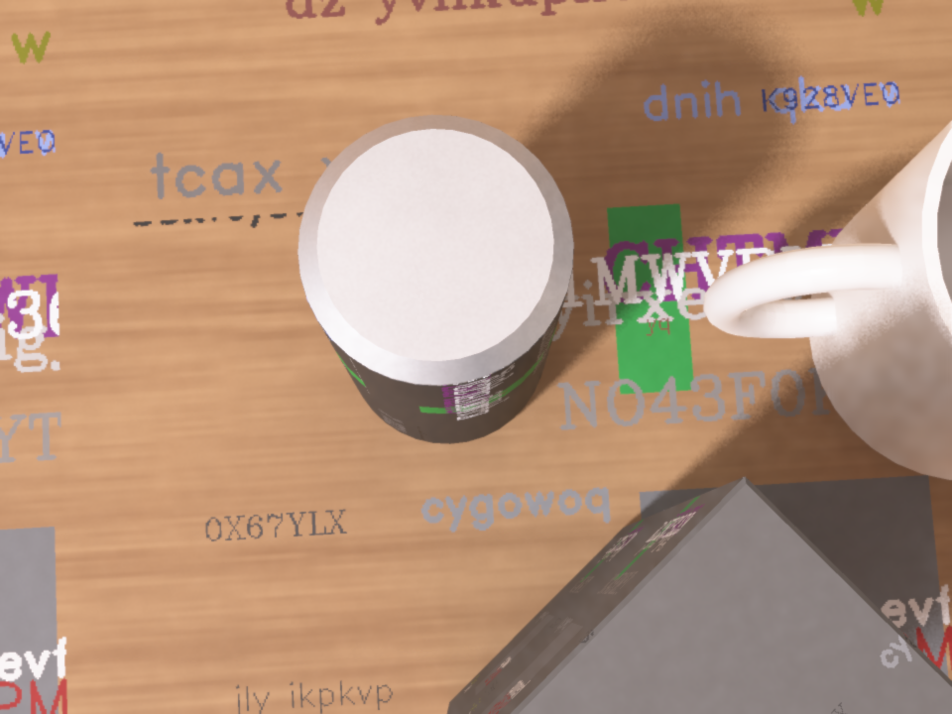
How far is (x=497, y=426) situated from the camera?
42.1cm

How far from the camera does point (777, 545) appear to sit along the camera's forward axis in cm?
23.4

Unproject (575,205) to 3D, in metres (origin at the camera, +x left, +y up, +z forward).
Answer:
(-0.027, 0.042, 0.445)

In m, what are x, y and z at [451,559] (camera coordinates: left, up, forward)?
(0.006, -0.054, 0.431)

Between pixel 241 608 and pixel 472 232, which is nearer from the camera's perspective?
pixel 472 232

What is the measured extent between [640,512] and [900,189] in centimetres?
11.9

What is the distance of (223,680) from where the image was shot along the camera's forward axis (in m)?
0.426

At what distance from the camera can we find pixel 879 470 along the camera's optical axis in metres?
0.434

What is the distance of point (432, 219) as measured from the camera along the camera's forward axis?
0.307m

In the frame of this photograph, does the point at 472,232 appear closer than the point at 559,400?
Yes

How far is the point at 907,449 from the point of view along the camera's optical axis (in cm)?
41.3

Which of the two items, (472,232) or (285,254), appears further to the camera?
(285,254)

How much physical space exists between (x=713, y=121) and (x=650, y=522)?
0.481 feet

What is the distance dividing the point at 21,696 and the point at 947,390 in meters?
0.249

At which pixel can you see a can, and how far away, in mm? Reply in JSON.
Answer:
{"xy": [438, 273], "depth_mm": 306}

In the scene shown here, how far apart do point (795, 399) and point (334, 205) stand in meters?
0.177

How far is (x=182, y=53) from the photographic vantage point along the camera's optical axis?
17.75 inches

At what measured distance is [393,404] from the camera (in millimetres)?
358
